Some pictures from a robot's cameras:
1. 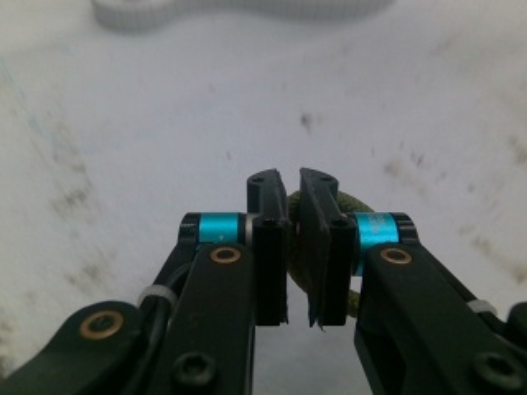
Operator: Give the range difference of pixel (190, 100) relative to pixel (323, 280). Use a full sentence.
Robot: Pixel (190, 100) is more remote from the camera than pixel (323, 280) by 11.4 centimetres.
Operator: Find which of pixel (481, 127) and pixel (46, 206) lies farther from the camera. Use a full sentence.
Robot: Of pixel (481, 127) and pixel (46, 206), the one sitting further away is pixel (481, 127).
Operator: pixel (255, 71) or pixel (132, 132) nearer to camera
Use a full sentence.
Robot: Between pixel (132, 132) and pixel (255, 71), the nearer to the camera turns out to be pixel (132, 132).
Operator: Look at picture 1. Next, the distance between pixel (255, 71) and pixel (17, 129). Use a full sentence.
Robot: Pixel (255, 71) and pixel (17, 129) sit about 13.3 centimetres from each other.
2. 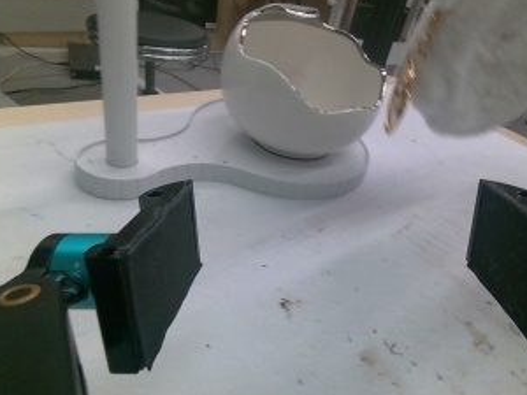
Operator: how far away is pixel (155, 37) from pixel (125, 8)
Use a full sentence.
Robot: The direct distance between pixel (125, 8) and pixel (155, 37) works out to 88.3 centimetres.
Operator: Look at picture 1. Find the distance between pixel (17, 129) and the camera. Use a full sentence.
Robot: The range from the camera to pixel (17, 129) is 17.7 centimetres.
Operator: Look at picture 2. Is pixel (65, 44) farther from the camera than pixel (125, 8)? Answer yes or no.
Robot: Yes
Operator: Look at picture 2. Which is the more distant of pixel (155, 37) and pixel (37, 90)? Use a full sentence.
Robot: Between pixel (155, 37) and pixel (37, 90), the object deeper in the scene is pixel (37, 90).
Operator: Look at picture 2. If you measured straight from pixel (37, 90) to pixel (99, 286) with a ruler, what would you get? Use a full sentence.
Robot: Between pixel (37, 90) and pixel (99, 286), the distance is 209.3 centimetres.
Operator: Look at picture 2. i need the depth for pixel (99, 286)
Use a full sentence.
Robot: From where the picture was taken, pixel (99, 286) is about 7.1 centimetres away.
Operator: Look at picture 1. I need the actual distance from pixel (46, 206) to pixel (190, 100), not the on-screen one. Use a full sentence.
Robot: A straight line from pixel (46, 206) to pixel (190, 100) would be 9.1 centimetres long.
